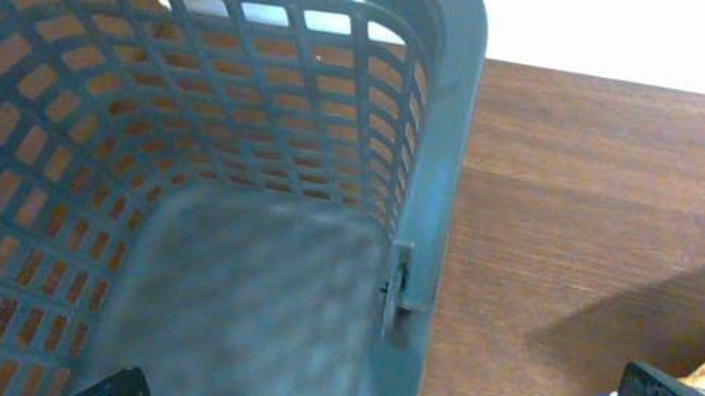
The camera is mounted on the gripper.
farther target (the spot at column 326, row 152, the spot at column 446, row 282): the spot at column 446, row 282
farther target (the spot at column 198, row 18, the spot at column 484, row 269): the spot at column 484, row 269
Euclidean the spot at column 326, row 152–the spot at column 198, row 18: 12.2cm
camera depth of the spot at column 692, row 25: 43.7cm
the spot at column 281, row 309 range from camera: 39.1cm
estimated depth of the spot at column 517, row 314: 41.0cm
